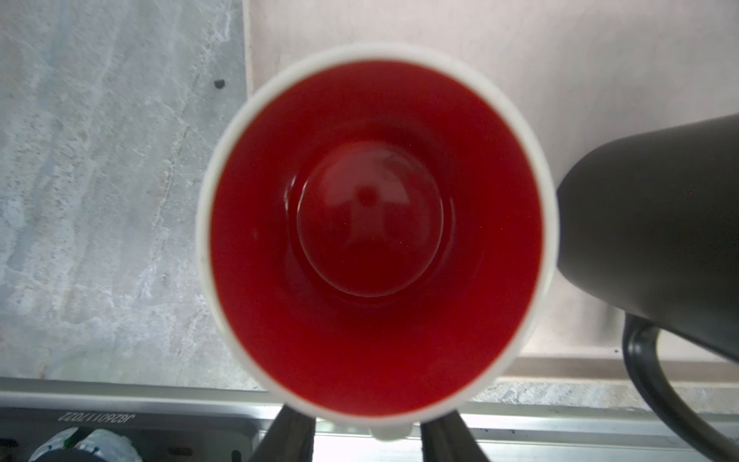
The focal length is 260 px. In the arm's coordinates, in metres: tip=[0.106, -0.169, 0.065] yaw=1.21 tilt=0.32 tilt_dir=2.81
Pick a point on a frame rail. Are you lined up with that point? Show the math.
Frame rail: at (96, 418)
Where the gripper would land: (362, 314)
Error right in the image ≈ -0.166 m
Error up in the image ≈ -0.062 m
Image right, in the arm's axes = (cos(yaw), sin(yaw)) = (cos(1.21), sin(1.21)) = (0.353, 0.936)
Image up, in the arm's axes = (-sin(yaw), cos(yaw)) = (-0.936, 0.353)
Move = error right × image right + error up × image up = -0.166 × (0.353, 0.936) + (-0.062) × (-0.936, 0.353) = (-0.001, -0.177) m
Goal = tip + move = (0.106, -0.169) + (-0.001, -0.177) = (0.105, -0.346) m
Distance to move = √((-0.001)² + (-0.177)²) = 0.177 m
Lined up (within 0.02 m)? 0.177 ≥ 0.02, so no
